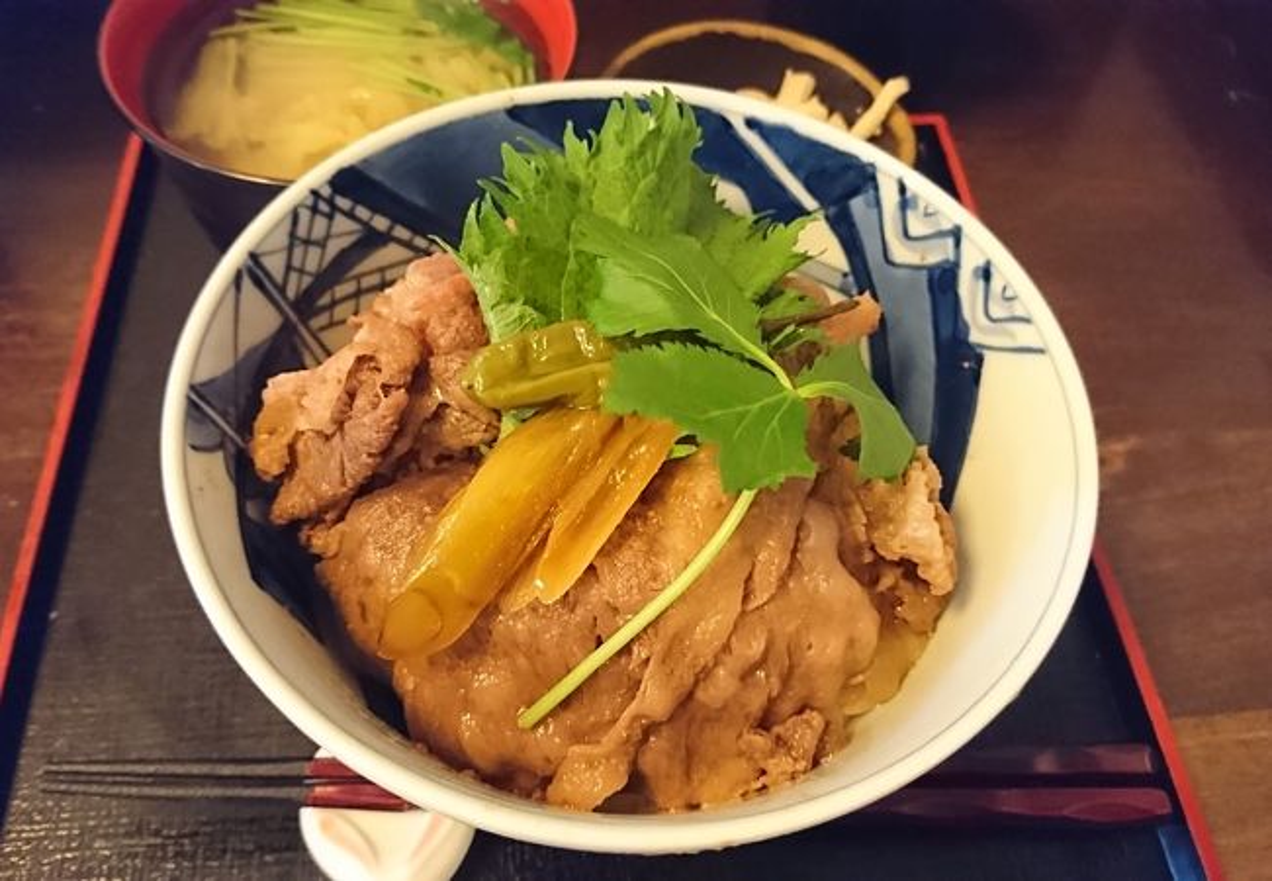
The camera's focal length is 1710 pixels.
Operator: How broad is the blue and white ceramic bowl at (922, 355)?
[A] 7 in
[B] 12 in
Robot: A
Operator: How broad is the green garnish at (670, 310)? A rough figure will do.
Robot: 2 in
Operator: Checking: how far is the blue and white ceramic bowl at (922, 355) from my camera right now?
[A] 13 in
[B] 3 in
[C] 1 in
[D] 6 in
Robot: A
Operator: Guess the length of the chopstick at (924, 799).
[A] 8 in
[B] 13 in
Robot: A
